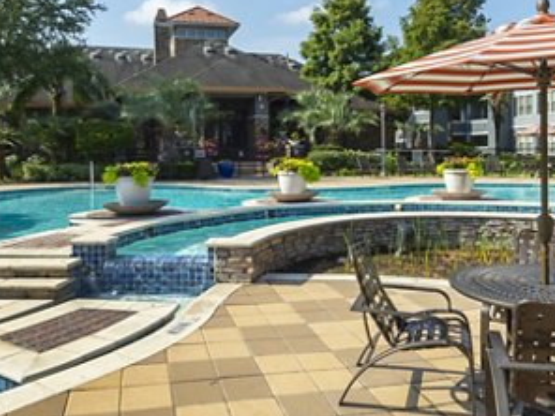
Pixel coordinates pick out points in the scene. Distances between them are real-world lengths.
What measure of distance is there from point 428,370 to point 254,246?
312 centimetres

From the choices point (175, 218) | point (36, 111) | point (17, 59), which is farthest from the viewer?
point (36, 111)

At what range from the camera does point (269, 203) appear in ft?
40.8

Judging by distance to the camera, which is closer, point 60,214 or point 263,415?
point 263,415

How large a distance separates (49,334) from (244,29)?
3811cm

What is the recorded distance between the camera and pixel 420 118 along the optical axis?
42.6m

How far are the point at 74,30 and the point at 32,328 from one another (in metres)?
21.6

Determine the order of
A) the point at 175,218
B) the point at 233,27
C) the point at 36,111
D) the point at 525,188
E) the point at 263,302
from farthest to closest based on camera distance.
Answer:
the point at 233,27 → the point at 36,111 → the point at 525,188 → the point at 175,218 → the point at 263,302

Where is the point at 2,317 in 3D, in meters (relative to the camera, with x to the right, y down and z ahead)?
(-2.70, 1.07, 5.54)

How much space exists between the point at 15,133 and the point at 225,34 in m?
20.5

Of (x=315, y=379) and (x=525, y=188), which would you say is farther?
(x=525, y=188)

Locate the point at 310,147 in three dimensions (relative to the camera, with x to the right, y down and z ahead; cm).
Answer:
(166, -313, 2825)

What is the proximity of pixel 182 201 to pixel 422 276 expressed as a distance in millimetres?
9854

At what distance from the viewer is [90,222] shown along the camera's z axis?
10880 millimetres

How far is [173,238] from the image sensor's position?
985 centimetres

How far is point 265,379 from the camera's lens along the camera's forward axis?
13.2 ft

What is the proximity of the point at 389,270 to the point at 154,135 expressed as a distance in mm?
23266

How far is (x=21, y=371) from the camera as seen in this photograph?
4176mm

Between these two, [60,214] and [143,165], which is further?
[60,214]

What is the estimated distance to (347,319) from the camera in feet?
17.6

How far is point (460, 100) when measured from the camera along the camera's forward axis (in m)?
31.3

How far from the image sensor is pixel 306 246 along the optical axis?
8487 millimetres

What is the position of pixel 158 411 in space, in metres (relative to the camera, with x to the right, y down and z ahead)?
(-0.74, 1.26, 3.54)
